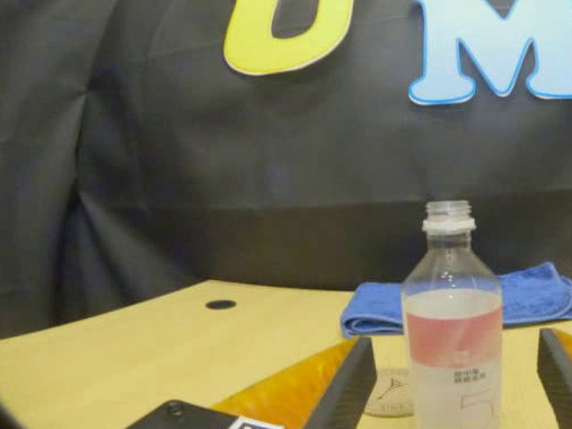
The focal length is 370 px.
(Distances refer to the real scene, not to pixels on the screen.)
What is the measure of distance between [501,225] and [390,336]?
30.4 centimetres

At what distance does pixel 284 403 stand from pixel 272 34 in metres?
0.813

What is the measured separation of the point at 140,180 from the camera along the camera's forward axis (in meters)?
0.923

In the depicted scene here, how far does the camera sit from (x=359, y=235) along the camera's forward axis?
2.180 feet

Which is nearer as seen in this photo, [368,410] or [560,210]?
[368,410]

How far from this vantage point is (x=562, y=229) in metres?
0.491

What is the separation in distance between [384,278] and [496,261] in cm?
21.4

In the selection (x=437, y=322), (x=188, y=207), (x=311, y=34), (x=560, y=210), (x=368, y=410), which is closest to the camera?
(x=437, y=322)

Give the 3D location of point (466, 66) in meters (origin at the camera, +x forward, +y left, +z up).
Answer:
(0.542, -0.308, 0.311)

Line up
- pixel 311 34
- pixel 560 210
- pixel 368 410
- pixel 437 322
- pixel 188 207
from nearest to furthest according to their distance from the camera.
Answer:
1. pixel 437 322
2. pixel 368 410
3. pixel 560 210
4. pixel 311 34
5. pixel 188 207

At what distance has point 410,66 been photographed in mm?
595

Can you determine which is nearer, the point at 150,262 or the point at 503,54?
the point at 503,54

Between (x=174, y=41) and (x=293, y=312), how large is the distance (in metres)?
0.823

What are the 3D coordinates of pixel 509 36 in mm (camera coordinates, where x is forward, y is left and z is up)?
(497, -384, 383)

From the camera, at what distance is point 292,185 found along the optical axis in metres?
0.715

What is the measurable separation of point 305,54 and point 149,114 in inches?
18.38

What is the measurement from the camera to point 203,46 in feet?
2.701

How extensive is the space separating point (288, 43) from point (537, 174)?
601 mm

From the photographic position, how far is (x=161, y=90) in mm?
880

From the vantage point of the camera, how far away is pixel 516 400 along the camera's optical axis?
9.56 inches

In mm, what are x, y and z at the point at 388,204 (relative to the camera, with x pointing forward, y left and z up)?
(631, -185, 19)

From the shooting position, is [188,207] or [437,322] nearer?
[437,322]

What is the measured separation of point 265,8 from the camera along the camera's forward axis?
29.38 inches
